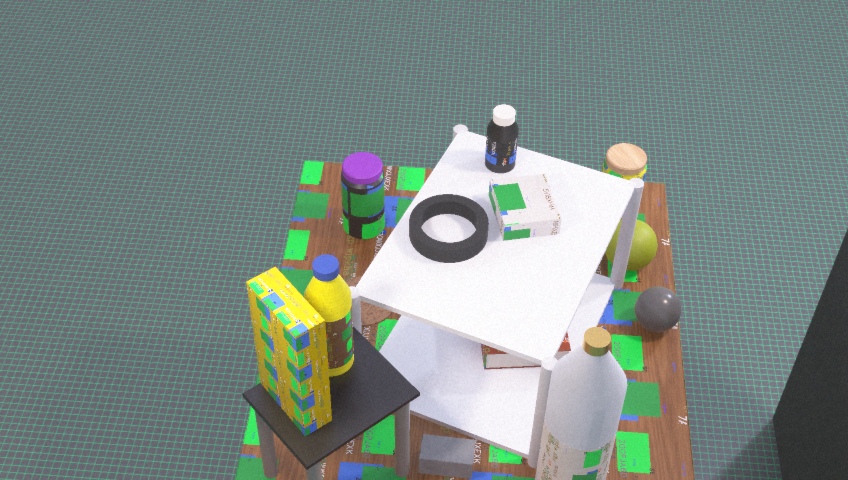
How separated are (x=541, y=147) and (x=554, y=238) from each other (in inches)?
56.51

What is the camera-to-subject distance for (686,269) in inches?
104.84

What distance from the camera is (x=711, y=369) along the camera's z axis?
2464 mm

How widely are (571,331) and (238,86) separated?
65.67 inches

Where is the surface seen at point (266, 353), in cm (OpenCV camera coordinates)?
(-18.1, 13.0, 133.7)

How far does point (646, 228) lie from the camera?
1750mm

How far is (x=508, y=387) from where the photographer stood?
1.616m

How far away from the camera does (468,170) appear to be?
5.334 feet

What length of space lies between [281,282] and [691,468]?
62.7 cm

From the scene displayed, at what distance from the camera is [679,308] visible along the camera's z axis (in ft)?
5.473

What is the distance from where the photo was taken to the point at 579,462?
4.567 feet

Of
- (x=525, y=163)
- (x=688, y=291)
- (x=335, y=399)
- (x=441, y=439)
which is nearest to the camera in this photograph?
(x=335, y=399)

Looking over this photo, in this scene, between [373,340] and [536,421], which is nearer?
[536,421]

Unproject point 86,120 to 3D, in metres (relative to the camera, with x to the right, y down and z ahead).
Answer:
(-0.867, -0.307, 2.992)

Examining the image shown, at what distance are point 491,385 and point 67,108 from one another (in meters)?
1.820

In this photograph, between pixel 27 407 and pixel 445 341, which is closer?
pixel 445 341

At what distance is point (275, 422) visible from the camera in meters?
1.372
